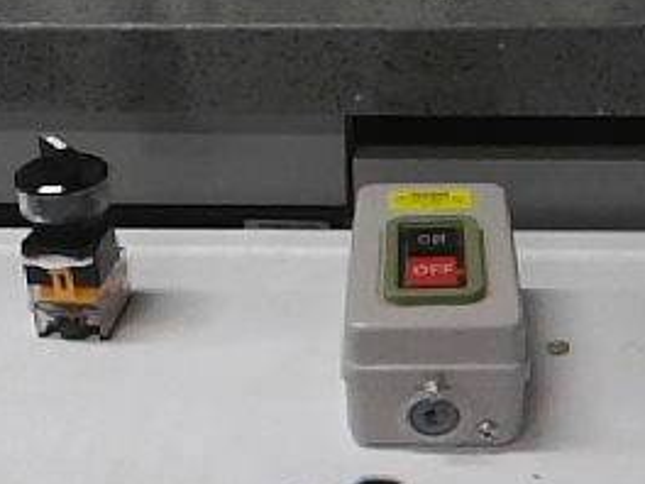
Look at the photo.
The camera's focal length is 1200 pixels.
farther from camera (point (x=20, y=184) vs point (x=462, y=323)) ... point (x=20, y=184)
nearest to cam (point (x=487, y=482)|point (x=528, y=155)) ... point (x=487, y=482)
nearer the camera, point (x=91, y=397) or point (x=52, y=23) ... point (x=91, y=397)
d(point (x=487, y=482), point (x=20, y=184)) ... 19.8 centimeters
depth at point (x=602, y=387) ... 42.3 centimeters
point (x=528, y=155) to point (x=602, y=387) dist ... 13.0 centimeters
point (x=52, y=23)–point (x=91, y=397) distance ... 16.2 centimeters
